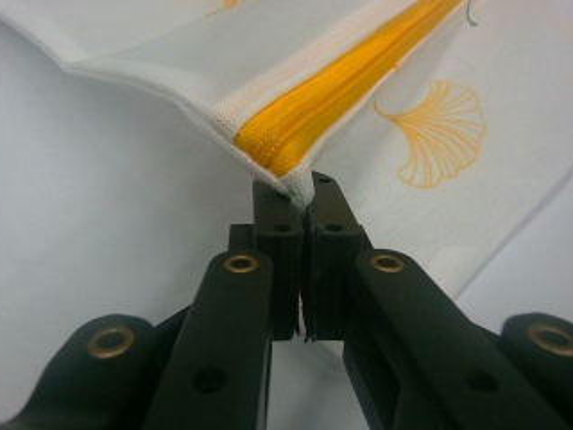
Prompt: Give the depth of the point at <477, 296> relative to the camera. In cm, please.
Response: Estimated at 13.3 cm.

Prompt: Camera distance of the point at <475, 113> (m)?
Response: It's roughly 0.171 m from the lens.

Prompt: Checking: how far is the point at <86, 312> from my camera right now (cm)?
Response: The depth is 10.9 cm.

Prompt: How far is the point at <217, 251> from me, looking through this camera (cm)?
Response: That's 12.5 cm.

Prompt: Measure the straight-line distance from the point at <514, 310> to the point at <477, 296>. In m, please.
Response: approx 0.013 m

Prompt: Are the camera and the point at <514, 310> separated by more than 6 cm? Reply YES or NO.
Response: YES

